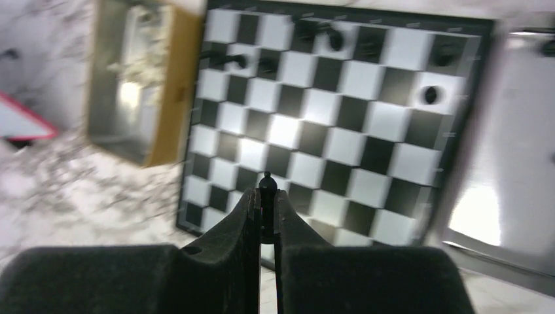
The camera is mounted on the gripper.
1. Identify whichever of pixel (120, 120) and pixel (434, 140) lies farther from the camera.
pixel (120, 120)
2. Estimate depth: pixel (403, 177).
25.8 centimeters
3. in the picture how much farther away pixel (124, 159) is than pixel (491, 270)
9.1 centimeters
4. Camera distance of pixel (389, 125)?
25.7 centimeters
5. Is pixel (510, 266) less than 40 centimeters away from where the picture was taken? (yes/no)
yes
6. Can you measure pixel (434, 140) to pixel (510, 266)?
13.2 centimeters
